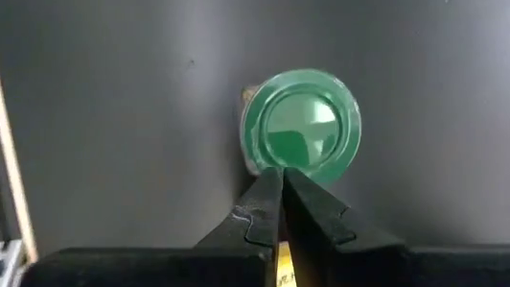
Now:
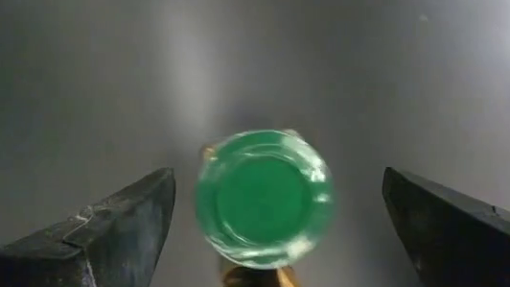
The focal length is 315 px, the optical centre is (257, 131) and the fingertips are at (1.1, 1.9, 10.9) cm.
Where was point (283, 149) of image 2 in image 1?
[321, 88]
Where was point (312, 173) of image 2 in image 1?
[348, 111]
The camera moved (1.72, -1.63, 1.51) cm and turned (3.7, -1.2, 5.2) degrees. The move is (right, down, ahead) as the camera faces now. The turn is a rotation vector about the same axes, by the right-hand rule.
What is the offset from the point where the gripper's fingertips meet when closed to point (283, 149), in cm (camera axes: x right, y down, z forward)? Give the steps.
In image 1: (321, 88)
Lens distortion: small
Without the rotation = (321, 88) rotated by (-3.7, 1.2, -5.2) degrees = (324, 103)
Parallax in y = 103 - 149 = -46 px
Pixels from centre = 103 - 131 = -28 px
Depth = (focal length * move down - pixels from centre * move ahead) / parallax = (315 * (-1.63) - (-28) * 1.51) / (-46) = (-513.45 - (-42.28)) / (-46) = -471.17 / (-46) = 10.2 cm
Right of the camera = (x - centre x) * depth / focal length = (283 - 257) * 10.2 / 315 = 0.8 cm
Down from the camera = (y - centre y) * depth / focal length = (149 - 131) * 10.2 / 315 = 0.6 cm
Offset = (right, down, depth) - fingertips = (0.8, 0.6, 10.2) - (1.1, 1.9, 10.9) = (-0.3, -1.3, -0.7) cm
Would the fingertips close on that exact spot? maybe
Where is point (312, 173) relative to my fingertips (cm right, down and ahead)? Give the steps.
In image 1: (348, 111)
Lens distortion: small
Without the rotation = (348, 111) rotated by (-3.7, 1.2, -5.2) degrees = (354, 123)
Parallax in y = 123 - 173 = -50 px
Pixels from centre = 123 - 131 = -8 px
Depth = (focal length * move down - pixels from centre * move ahead) / parallax = (315 * (-1.63) - (-8) * 1.51) / (-50) = (-513.45 - (-12.08)) / (-50) = -501.37 / (-50) = 10.0 cm
Right of the camera = (x - centre x) * depth / focal length = (312 - 257) * 10.0 / 315 = 1.7 cm
Down from the camera = (y - centre y) * depth / focal length = (173 - 131) * 10.0 / 315 = 1.3 cm
Offset = (right, down, depth) - fingertips = (1.7, 1.3, 10.0) - (1.1, 1.9, 10.9) = (0.6, -0.6, -0.9) cm
Would the fingertips close on that exact spot? yes
